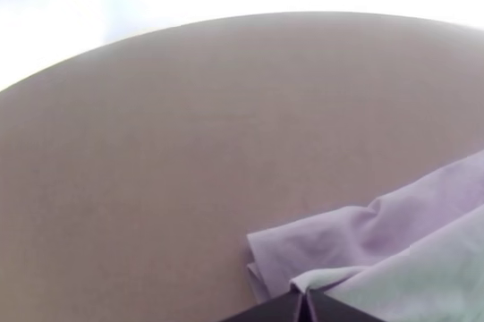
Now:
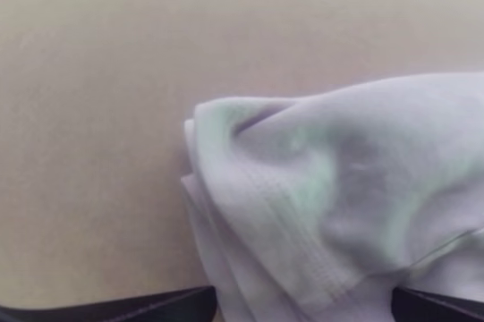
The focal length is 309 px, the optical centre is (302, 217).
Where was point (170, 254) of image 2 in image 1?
[239, 309]
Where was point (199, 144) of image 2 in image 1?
[257, 245]
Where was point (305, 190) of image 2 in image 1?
[313, 263]
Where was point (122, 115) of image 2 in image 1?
[203, 230]
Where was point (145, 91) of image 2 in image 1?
[216, 216]
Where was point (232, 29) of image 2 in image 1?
[261, 176]
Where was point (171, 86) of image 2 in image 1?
[231, 213]
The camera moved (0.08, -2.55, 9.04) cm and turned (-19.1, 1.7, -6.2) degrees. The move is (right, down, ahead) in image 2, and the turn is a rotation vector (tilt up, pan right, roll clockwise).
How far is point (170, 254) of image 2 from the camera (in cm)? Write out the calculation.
Match in image 1: (239, 309)
Lens distortion: too large to triangulate
Estimated depth: about 11.1 cm
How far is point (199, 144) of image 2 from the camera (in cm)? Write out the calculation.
Match in image 1: (257, 245)
Lens distortion: too large to triangulate
Estimated depth: about 9.4 cm
